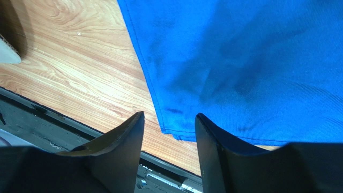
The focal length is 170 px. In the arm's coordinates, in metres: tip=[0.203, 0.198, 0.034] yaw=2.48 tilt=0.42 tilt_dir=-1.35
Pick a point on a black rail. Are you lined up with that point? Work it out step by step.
Black rail: pixel (60, 129)
Where the gripper would land: (175, 101)
Offset right in the image: about -0.208 m
Offset up in the image: about -0.112 m
Image right, in the arm's axes = (cos(yaw), sin(yaw)) = (cos(2.48), sin(2.48)) = (-0.789, 0.614)
Image up, in the arm's axes = (-sin(yaw), cos(yaw)) = (-0.614, -0.789)
Move = offset right * image right + offset up * image up = -0.208 * (-0.789, 0.614) + (-0.112) * (-0.614, -0.789) = (0.233, -0.039) m
Goal = tip + move = (0.203, 0.198) + (0.233, -0.039) = (0.436, 0.159) m
Length of the move = sqrt(0.233^2 + (-0.039)^2) = 0.236 m
Lined up (within 0.02 m)? 0.236 >= 0.02, so no
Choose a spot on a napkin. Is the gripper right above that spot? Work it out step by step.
Napkin: pixel (249, 68)
Where the gripper would land: (175, 101)
Offset right in the image: about 0.055 m
Offset up in the image: about 0.044 m
Image right, in the arm's axes = (cos(yaw), sin(yaw)) = (cos(2.48), sin(2.48)) = (-0.789, 0.614)
Image up, in the arm's axes = (-sin(yaw), cos(yaw)) = (-0.614, -0.789)
Move = offset right * image right + offset up * image up = 0.055 * (-0.789, 0.614) + 0.044 * (-0.614, -0.789) = (-0.070, -0.001) m
Goal = tip + move = (0.203, 0.198) + (-0.070, -0.001) = (0.133, 0.197) m
Length of the move = sqrt((-0.070)^2 + (-0.001)^2) = 0.070 m
Lined up (within 0.02 m)? 0.070 >= 0.02, so no
